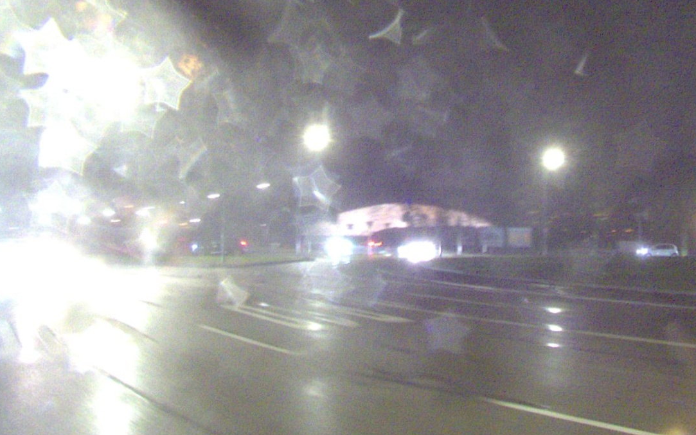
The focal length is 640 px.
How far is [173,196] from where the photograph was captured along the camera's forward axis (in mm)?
53941

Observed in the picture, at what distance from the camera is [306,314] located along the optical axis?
11.7m

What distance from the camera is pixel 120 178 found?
46718 millimetres

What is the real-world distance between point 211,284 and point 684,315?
1367cm

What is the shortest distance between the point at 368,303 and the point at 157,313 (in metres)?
4.27

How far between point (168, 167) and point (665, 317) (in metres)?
47.9

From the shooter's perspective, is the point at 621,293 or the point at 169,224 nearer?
the point at 621,293

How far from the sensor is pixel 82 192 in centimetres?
3831

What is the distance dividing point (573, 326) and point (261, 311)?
223 inches

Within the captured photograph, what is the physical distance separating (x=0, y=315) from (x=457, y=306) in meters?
8.85

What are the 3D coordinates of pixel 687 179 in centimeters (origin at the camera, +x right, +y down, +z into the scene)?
(3625, -396, 6753)

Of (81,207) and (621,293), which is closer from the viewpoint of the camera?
(621,293)

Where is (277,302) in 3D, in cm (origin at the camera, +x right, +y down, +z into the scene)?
(-154, 183, 1428)

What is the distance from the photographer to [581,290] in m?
15.9

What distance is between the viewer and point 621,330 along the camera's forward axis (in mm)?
9603

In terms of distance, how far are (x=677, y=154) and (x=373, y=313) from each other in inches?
2573

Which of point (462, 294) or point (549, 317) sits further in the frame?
point (462, 294)

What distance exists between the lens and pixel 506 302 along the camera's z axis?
13702 mm

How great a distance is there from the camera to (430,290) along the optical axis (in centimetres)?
1658

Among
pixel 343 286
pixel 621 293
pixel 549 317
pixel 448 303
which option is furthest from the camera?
pixel 343 286

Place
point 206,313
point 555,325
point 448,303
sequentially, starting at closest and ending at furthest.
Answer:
1. point 555,325
2. point 206,313
3. point 448,303

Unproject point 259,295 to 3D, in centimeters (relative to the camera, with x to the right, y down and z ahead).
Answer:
(-221, 189, 1604)

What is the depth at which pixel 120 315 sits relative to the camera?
39.0ft
